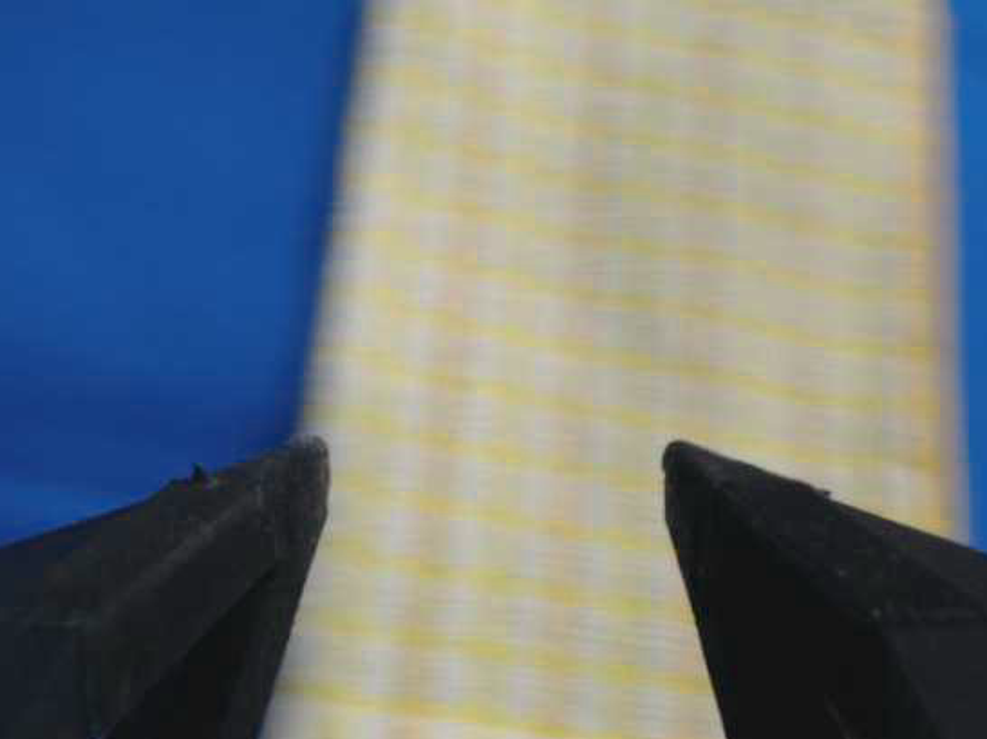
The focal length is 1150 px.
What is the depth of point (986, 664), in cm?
8.9
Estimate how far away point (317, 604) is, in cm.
22.2
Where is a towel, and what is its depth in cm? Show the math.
Location: (631, 362)
Edges: (311, 408), (953, 408)
Apparent span = 953 - 311 = 642 px
Physical span ≈ 14.4 cm
Distance from the camera = focal length · physical span / apparent span = 1150 · 14.4 / 642 = 25.8 cm
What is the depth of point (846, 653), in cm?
10.0
